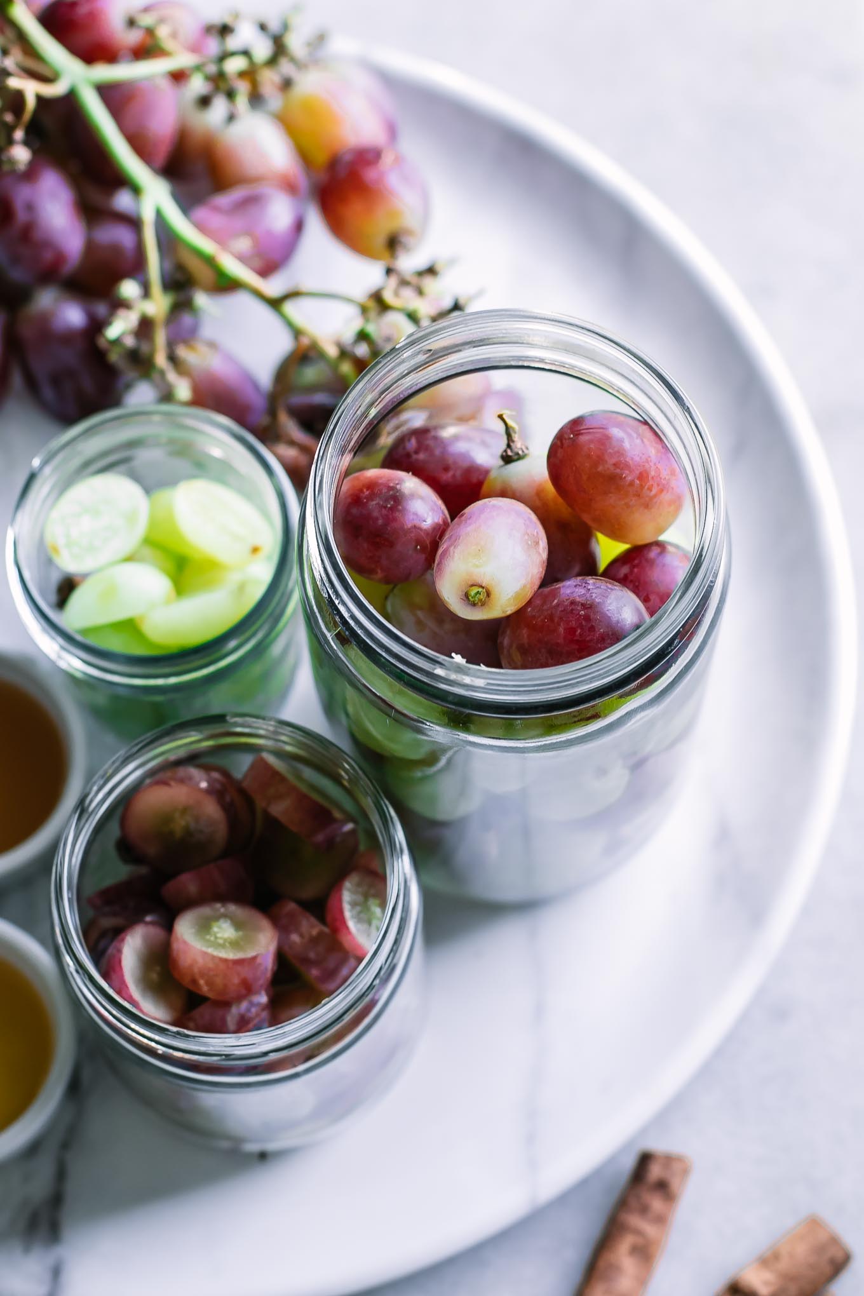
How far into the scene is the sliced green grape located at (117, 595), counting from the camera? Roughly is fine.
17 inches.
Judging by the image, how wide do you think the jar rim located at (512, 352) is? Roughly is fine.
3 inches.
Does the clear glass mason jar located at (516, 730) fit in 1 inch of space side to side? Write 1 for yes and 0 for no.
0
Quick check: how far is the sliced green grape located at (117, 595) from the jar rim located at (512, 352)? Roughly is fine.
4 inches.
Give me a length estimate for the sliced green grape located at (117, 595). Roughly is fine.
1 inch.
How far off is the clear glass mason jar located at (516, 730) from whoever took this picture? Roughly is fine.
15 inches.
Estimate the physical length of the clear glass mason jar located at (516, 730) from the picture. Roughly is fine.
5 inches.
